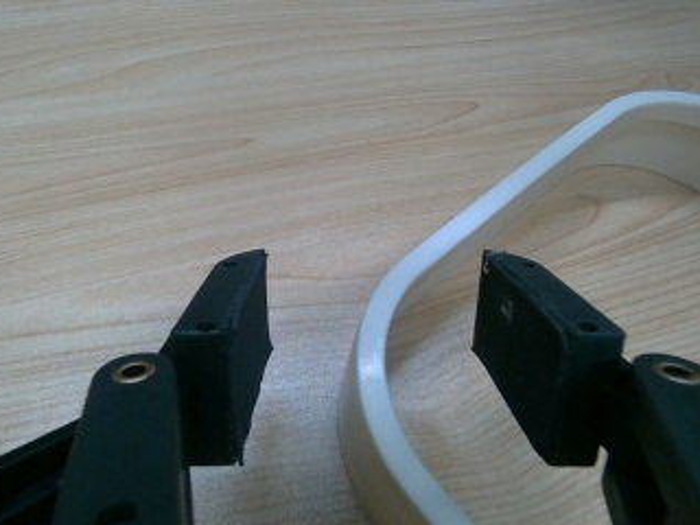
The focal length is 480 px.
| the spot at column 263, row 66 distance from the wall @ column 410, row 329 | 0.141 metres |
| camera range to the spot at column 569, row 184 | 0.183 metres |
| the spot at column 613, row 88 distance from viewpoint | 0.225 metres |
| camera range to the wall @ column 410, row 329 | 0.139 metres |
